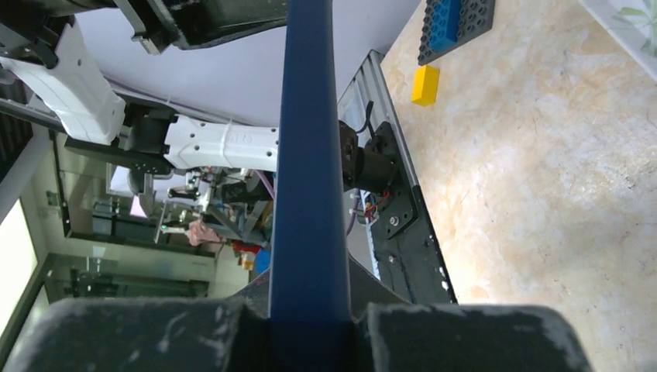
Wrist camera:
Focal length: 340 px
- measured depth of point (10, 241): 318.5 cm
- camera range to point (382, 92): 61.1 cm
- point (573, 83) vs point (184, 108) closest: point (573, 83)
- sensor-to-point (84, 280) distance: 356.2 cm
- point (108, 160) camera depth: 44.6 cm
